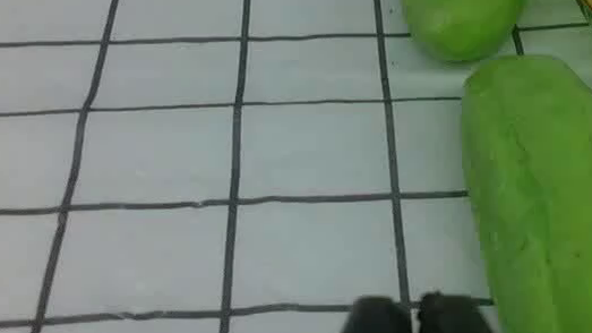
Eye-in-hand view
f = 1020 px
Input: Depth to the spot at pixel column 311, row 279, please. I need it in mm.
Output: It's about 277 millimeters away.
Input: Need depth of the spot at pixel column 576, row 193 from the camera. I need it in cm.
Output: That's 23.7 centimeters.
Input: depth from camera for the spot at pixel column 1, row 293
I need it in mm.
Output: Roughly 280 millimeters from the viewpoint.
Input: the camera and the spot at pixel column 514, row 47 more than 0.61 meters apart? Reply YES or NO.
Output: NO.
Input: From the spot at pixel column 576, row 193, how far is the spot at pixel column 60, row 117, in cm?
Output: About 16.8 centimeters, straight-line.
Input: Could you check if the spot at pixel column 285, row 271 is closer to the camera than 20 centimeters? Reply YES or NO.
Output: NO.
